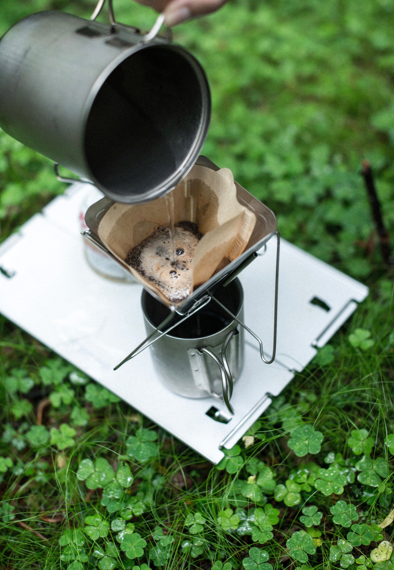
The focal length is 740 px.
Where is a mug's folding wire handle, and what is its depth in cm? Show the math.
Location: (224, 370)
Opposite edges: (230, 330), (230, 412)
Size in pixels = 412 - 330 = 82 px
True size: about 5.5 cm
Distance from the camera = focal length * true size / size in pixels = 740 * 5.5 / 82 = 49.6 cm
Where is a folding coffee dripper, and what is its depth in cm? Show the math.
Location: (206, 288)
Opposite edges: (108, 199), (265, 363)
Size in pixels = sqrt((265 - 108)^2 + (363 - 199)^2) = 227 px
True size: about 15.5 cm
Distance from the camera = focal length * true size / size in pixels = 740 * 15.5 / 227 = 50.5 cm
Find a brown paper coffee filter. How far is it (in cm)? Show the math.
Location: (189, 206)
Opposite edges: (100, 237), (251, 212)
Size in pixels = sqrt((251 - 100)^2 + (237 - 212)^2) = 153 px
True size: about 10.8 cm
Distance from the camera = focal length * true size / size in pixels = 740 * 10.8 / 153 = 52.2 cm
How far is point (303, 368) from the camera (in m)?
0.587
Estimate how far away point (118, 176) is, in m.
0.484
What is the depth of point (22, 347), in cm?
63.8
